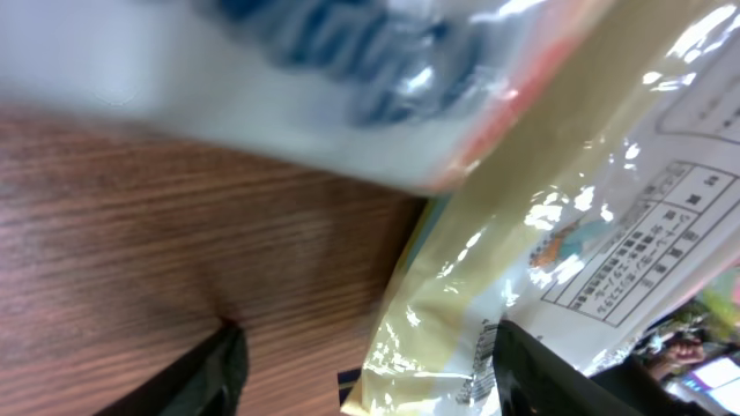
**Question:** For the fingertips to meet the packet at (582, 235), what sideways, vertical and forward/back shift is required?
**Answer:** Right by 5.9 centimetres, up by 2.1 centimetres, forward by 1.8 centimetres

